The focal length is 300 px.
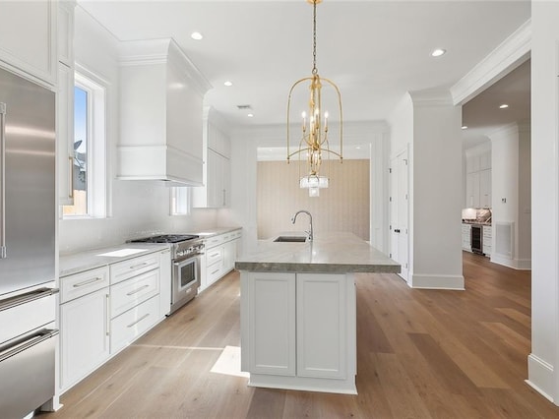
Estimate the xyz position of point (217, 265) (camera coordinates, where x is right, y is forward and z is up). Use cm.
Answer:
(-106, 522, -96)

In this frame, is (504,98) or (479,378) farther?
(504,98)

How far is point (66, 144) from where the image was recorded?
7.24 ft

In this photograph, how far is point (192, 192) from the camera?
545 cm

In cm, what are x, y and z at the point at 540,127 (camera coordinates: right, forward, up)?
(183, 212, 58)

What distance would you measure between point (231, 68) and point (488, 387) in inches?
159

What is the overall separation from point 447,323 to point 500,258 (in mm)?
4546

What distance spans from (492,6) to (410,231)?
9.87ft

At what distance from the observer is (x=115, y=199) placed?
3.33m

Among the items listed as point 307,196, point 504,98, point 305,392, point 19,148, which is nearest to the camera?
point 19,148

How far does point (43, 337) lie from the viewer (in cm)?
175

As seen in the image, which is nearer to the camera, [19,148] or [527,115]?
[19,148]

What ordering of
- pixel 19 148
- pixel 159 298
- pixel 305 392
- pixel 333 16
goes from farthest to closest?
pixel 159 298
pixel 333 16
pixel 305 392
pixel 19 148

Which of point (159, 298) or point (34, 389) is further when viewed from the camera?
point (159, 298)

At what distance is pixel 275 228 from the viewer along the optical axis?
9977 mm

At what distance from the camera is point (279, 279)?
2098mm

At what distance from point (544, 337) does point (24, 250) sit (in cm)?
328

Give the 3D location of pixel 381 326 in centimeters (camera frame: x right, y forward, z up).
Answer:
(109, 324, -125)

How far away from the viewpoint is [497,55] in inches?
133

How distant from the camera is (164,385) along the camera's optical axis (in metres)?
2.16

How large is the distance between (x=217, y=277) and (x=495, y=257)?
619 centimetres

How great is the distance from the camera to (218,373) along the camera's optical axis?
231 centimetres

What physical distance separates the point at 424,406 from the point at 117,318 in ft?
7.81
